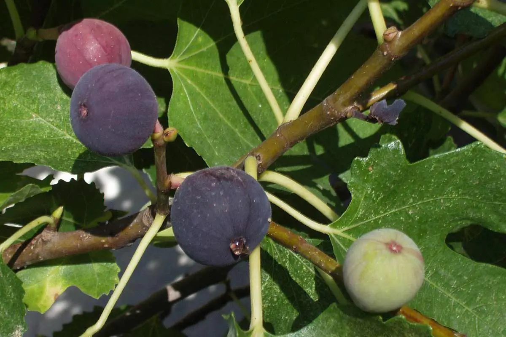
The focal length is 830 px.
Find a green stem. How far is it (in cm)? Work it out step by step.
Location: (306, 219)
Endpoints: (265, 192), (353, 240)
Span in pixels = √((353 - 265)² + (240 - 192)²) = 100 px
Physical span ≈ 4.7 cm
Distance from the camera = focal length · physical span / span in pixels = 830 · 4.7 / 100 = 39.0 cm
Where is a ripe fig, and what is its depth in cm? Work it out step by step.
Location: (219, 215)
Endpoints: (187, 254), (251, 177)
Span in pixels = √((251 - 187)² + (254 - 177)²) = 100 px
Physical span ≈ 4.2 cm
Distance from the camera = focal length · physical span / span in pixels = 830 · 4.2 / 100 = 34.9 cm
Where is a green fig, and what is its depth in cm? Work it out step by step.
Location: (383, 271)
Endpoints: (361, 308), (405, 234)
Span in pixels = √((405 - 361)² + (308 - 234)²) = 86 px
Physical span ≈ 3.6 cm
Distance from the camera = focal length · physical span / span in pixels = 830 · 3.6 / 86 = 34.7 cm
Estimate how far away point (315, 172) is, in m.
0.495
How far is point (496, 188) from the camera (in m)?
0.396
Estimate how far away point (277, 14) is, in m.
0.477
